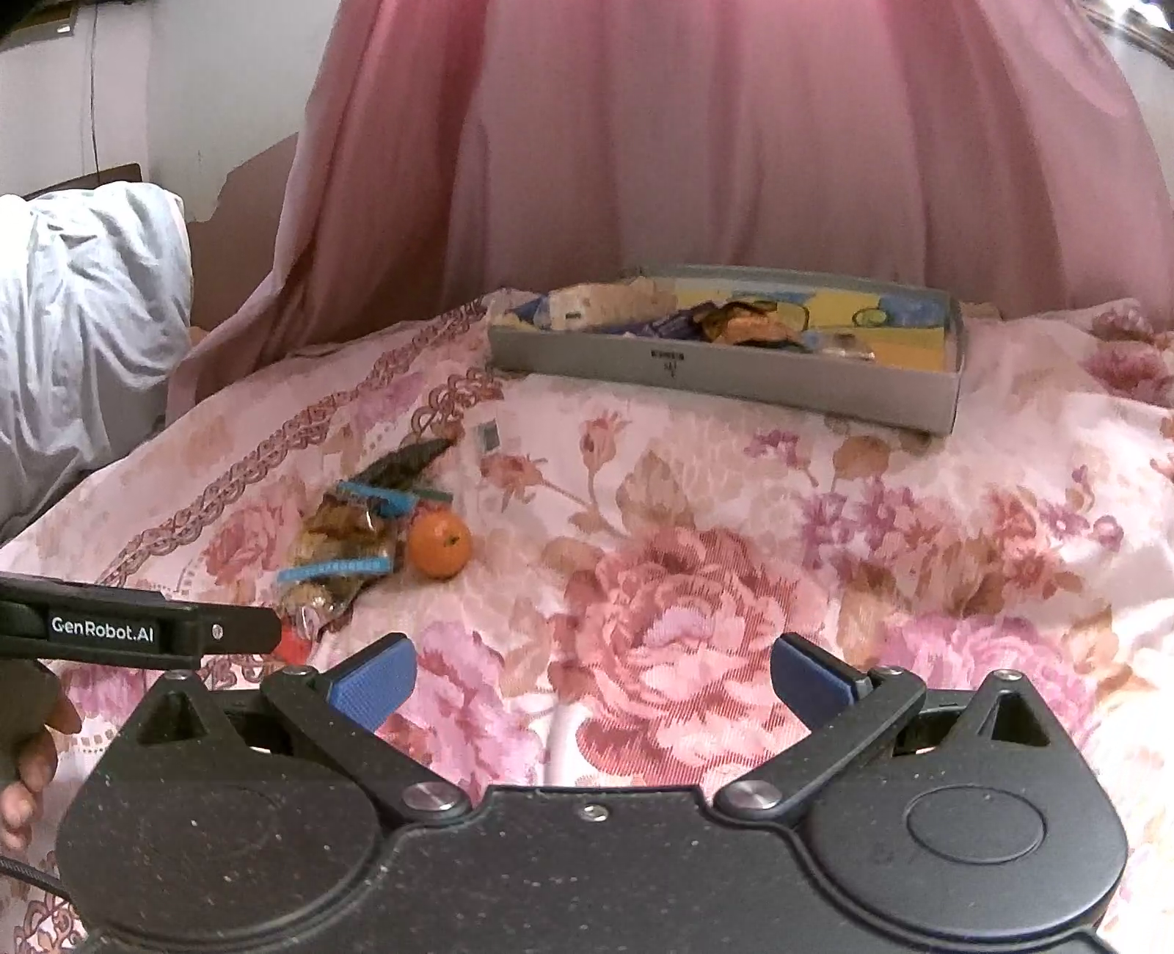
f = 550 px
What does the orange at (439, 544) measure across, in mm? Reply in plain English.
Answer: The orange at (439, 544) is roughly 36 millimeters across.
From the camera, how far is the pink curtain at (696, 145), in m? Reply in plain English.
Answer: The pink curtain at (696, 145) sits 0.539 meters from the camera.
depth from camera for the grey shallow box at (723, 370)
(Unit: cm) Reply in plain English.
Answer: The grey shallow box at (723, 370) is at a depth of 32.3 centimeters.
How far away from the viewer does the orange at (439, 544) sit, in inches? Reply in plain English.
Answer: In this image, the depth of the orange at (439, 544) is roughly 11.1 inches.
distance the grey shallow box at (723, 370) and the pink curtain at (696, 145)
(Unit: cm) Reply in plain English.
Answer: A straight line from the grey shallow box at (723, 370) to the pink curtain at (696, 145) would be 40.6 centimeters long.
